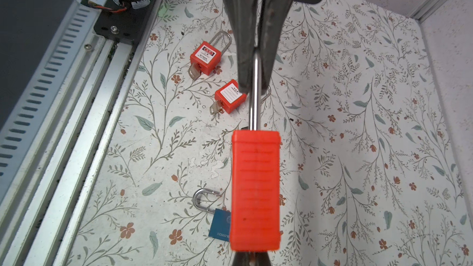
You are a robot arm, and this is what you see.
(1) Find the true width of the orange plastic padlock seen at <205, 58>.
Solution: Somewhere near 4.5cm.
